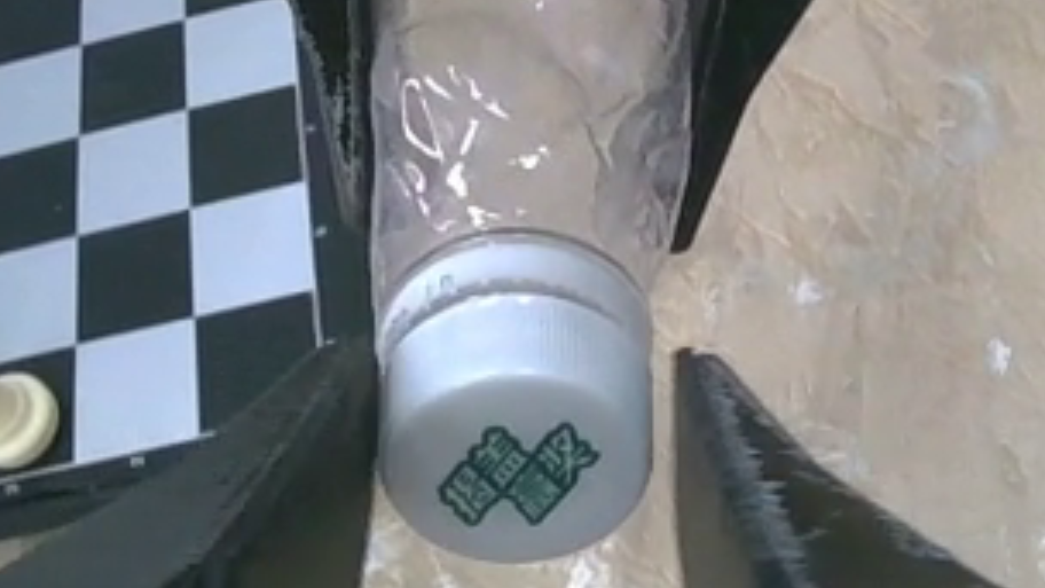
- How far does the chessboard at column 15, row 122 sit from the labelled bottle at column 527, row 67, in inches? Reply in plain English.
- About 12.1 inches, straight-line.
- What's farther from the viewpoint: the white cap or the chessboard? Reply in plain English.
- The chessboard.
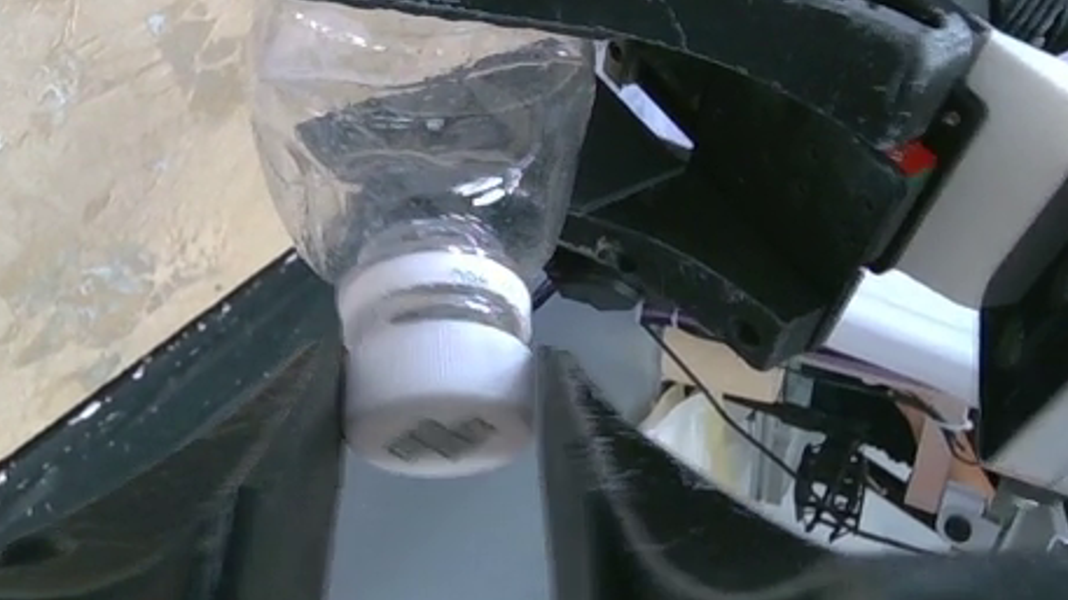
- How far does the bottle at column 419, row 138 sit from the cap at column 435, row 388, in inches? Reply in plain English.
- About 1.9 inches, straight-line.
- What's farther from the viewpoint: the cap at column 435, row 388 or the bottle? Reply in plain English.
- The bottle.
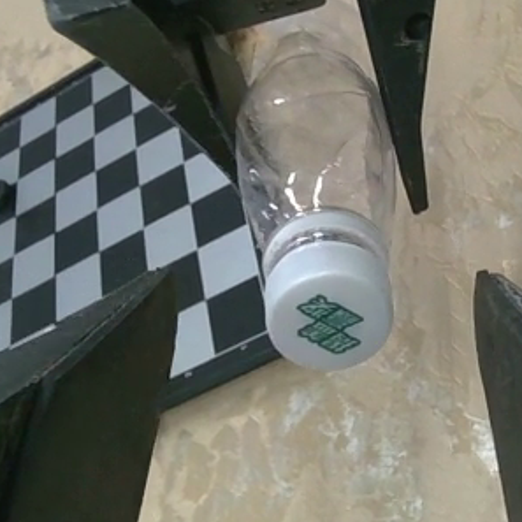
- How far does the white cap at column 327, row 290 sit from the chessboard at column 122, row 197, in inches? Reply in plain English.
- About 13.6 inches, straight-line.
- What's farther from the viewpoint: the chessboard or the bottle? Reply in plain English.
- The chessboard.
